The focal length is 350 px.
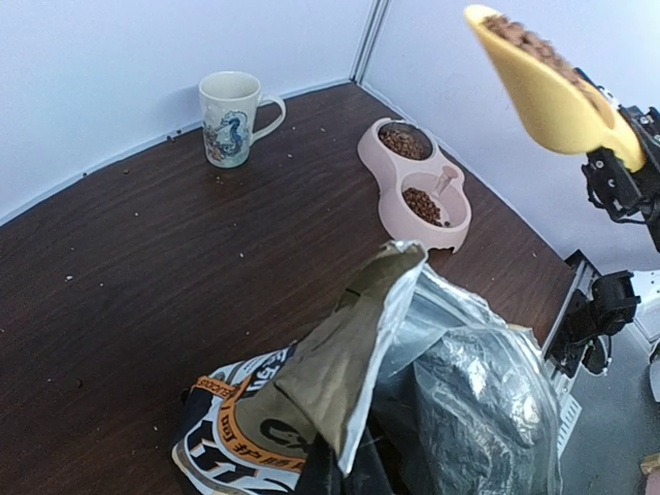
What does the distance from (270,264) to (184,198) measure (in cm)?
17.8

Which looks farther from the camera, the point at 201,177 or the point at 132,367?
the point at 201,177

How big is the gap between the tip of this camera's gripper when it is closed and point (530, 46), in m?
0.159

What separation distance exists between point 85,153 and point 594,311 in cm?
89.3

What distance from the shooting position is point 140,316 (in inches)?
14.92

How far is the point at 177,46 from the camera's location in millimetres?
457

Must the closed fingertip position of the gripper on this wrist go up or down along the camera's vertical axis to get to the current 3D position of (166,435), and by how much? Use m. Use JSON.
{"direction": "down", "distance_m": 0.141}

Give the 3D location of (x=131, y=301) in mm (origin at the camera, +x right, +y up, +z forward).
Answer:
(-264, -56, 385)

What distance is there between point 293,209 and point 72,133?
0.393 m

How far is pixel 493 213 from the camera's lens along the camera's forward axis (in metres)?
0.649

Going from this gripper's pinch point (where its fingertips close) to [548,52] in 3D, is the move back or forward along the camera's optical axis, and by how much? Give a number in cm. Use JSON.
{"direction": "forward", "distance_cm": 2.1}

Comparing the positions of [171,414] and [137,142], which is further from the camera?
[137,142]

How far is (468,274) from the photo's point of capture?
21.27 inches

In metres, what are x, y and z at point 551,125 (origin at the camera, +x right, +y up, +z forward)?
(0.101, 0.063, 0.136)

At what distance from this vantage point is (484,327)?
0.149m

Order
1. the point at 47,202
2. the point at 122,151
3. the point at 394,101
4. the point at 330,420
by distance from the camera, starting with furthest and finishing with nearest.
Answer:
the point at 394,101, the point at 122,151, the point at 47,202, the point at 330,420

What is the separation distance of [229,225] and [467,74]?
588 millimetres

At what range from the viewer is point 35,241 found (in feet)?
1.258

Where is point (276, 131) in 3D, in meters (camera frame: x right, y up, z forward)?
(-0.118, 0.241, 0.626)

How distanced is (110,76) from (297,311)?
0.461m

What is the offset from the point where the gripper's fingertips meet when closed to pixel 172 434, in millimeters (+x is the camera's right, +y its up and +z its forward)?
(-182, -140, 222)

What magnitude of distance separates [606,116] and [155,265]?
0.493 metres

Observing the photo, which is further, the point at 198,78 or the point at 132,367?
the point at 198,78

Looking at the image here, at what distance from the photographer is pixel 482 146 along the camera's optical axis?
0.720m

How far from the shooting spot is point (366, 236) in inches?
20.97

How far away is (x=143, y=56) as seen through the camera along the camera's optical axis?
42.4 cm

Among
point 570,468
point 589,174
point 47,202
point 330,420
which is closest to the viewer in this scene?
point 330,420
